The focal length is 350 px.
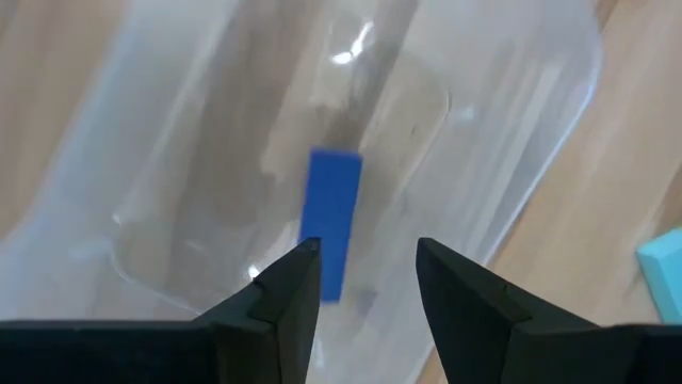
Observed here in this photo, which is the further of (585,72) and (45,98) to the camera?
(585,72)

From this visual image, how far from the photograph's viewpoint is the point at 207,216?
0.594 ft

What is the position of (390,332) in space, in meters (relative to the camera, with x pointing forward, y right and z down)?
(0.205, 0.028, 0.081)

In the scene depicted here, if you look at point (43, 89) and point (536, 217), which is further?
point (536, 217)

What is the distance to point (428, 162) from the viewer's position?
0.19 metres

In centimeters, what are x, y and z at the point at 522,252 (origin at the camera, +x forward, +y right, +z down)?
(20.5, 10.7, 3.4)

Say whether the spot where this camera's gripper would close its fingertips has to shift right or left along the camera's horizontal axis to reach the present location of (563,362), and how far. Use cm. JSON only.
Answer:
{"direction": "right", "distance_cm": 2.1}

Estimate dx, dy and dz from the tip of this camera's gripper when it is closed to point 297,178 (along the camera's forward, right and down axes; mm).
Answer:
(73, -34, -28)

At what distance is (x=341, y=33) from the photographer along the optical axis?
172 mm

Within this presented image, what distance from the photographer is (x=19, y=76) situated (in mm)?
160

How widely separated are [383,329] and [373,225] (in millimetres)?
64

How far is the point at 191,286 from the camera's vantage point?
7.36 inches

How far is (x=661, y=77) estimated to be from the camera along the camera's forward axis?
0.640ft

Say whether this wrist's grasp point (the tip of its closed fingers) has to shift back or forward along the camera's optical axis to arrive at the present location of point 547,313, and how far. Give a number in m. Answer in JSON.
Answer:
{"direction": "back", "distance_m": 0.046}

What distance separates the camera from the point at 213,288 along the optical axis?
189mm

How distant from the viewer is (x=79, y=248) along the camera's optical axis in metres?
0.18

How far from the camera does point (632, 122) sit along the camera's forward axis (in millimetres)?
198

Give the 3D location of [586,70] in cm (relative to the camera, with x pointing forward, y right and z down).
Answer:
(19.0, 13.5, -6.9)

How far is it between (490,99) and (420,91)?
0.04 m

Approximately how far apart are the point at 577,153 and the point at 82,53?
0.866 ft

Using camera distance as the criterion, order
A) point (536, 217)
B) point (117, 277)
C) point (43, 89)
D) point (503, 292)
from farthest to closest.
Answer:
point (536, 217), point (117, 277), point (43, 89), point (503, 292)

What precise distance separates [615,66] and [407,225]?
146 millimetres

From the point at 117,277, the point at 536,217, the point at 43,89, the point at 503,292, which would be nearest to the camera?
the point at 503,292

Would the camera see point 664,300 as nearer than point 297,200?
No

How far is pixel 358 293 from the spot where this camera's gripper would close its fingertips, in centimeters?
9.6

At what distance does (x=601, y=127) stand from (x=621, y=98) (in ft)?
0.06
